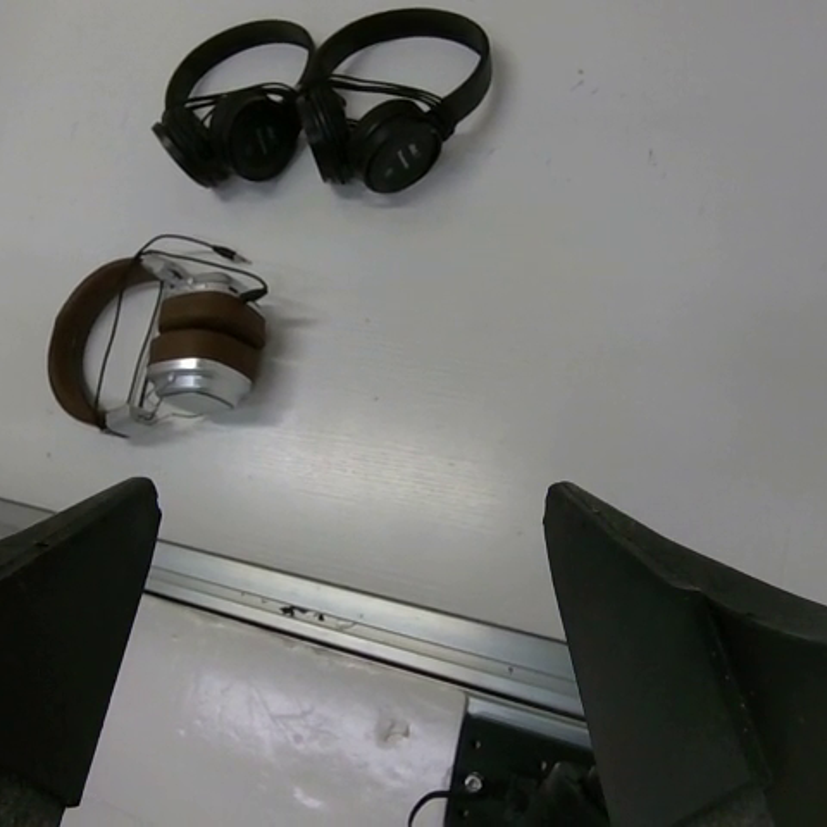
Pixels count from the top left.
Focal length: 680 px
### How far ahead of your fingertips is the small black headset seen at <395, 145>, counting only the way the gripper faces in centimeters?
37.9 centimetres or so.

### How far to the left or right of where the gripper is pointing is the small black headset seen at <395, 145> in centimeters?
1.9 centimetres right to line up with the small black headset seen at <395, 145>.

